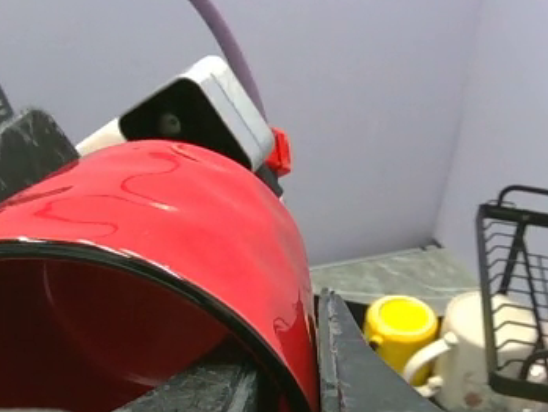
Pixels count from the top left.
How much farther away does point column 456, row 161 sit than point column 49, row 161?
A: 373 mm B: 173 mm C: 81 mm D: 802 mm

D

Point column 410, row 69 from point column 274, row 47, distance?
A: 217 mm B: 344 mm C: 544 mm

A

Estimate the camera's range to point column 110, row 71.
A: 163 mm B: 353 mm C: 765 mm

C

Camera distance of point column 410, row 69?
A: 901 mm B: 1977 mm

A

Give the depth of point column 512, row 175 relative to the camera.
A: 857 mm B: 3676 mm C: 414 mm D: 1775 mm

A

I want to know how far point column 274, row 47 is from the camera.
A: 267 mm B: 817 mm C: 467 mm D: 153 mm

B

Estimate the camera's range to point column 137, row 365.
A: 81 mm B: 169 mm

B

If you stretched a string from point column 137, row 365 straight to point column 49, row 161, how long would it be?
A: 68 mm B: 140 mm

A

